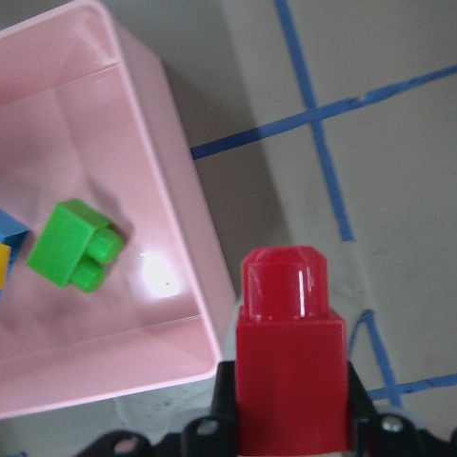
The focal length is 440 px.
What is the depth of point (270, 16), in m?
0.335
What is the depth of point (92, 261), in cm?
37.1
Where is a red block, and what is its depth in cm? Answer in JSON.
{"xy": [291, 361], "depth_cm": 12.4}
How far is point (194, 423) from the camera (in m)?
0.113
